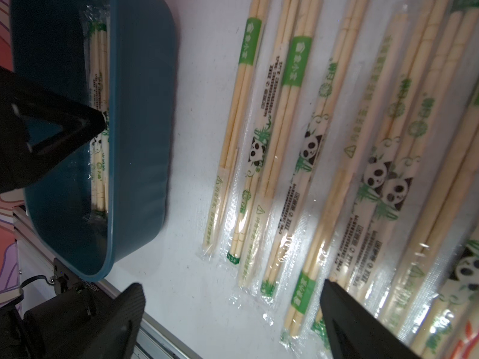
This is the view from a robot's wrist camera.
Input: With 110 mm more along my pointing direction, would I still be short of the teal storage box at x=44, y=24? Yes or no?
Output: yes
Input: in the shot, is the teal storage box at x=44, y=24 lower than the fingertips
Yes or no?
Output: no
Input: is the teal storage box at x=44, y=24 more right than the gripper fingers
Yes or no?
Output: no
